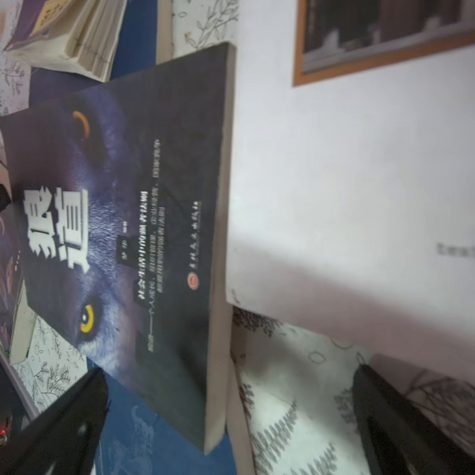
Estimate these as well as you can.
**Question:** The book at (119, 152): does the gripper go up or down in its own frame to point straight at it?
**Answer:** Up

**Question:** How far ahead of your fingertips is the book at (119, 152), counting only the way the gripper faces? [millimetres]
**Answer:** 77 mm

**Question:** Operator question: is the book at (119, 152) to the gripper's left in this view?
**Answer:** Yes

